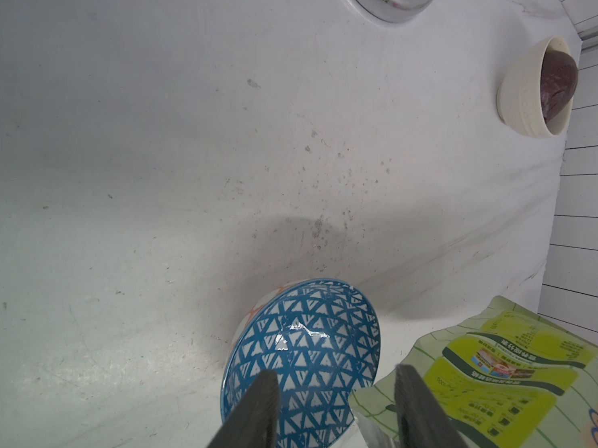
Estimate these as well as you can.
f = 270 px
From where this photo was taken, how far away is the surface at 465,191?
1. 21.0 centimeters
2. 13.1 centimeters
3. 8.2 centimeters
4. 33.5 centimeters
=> 4. 33.5 centimeters
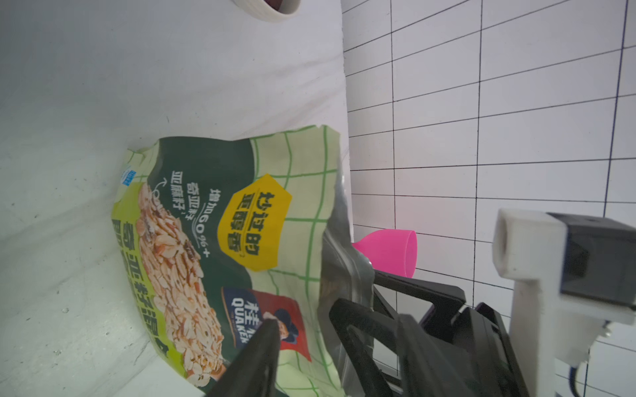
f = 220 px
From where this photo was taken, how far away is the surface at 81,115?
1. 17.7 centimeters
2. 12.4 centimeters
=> 1. 17.7 centimeters
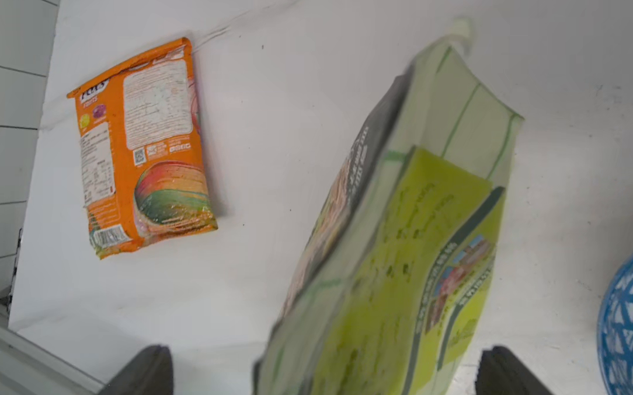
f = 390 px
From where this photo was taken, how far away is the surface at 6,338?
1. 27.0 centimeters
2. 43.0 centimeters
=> 2. 43.0 centimeters
